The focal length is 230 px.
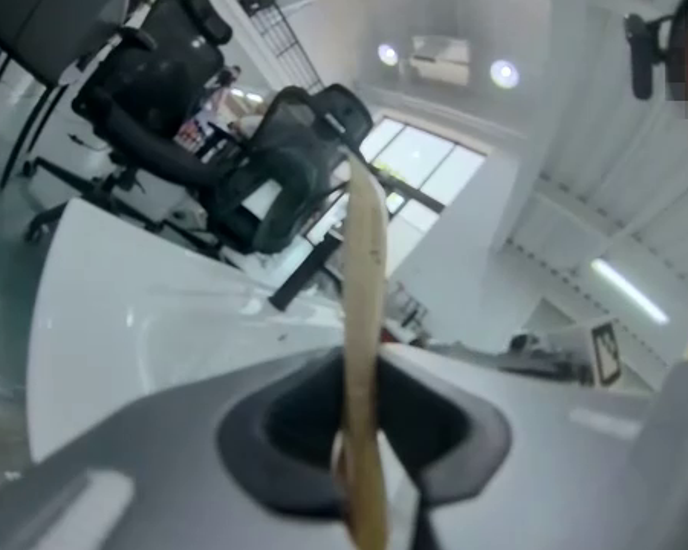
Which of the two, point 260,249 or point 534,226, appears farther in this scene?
point 534,226

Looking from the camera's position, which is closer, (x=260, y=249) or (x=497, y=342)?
(x=260, y=249)

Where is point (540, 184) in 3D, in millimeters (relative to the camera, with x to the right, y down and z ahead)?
(2064, -874, 1802)

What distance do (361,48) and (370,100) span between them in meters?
1.465

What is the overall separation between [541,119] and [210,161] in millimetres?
2205

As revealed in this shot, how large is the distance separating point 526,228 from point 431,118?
368.0 cm

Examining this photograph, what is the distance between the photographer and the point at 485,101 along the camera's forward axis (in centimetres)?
363.8

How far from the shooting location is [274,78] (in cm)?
383.9

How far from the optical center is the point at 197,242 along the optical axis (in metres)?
1.168

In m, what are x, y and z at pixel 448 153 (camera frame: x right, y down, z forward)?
(2.424, -2.749, 4.488)

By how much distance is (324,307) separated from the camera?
0.649 m

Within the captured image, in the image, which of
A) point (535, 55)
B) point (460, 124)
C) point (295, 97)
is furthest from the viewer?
point (460, 124)

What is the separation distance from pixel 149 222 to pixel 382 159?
5290 millimetres

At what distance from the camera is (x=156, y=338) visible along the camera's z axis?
0.181 meters

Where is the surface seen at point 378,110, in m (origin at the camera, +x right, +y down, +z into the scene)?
(0.885, -4.343, 5.078)

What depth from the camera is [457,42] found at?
273.2cm

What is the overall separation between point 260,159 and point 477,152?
205.79 inches

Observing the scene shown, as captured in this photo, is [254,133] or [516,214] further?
[516,214]

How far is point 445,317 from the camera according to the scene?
371.3 cm

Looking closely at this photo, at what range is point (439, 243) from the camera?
158.23 inches

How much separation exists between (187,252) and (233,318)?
0.388 feet

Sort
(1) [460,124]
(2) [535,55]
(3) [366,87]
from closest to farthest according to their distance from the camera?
(2) [535,55] → (1) [460,124] → (3) [366,87]

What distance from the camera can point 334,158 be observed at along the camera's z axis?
0.936 meters
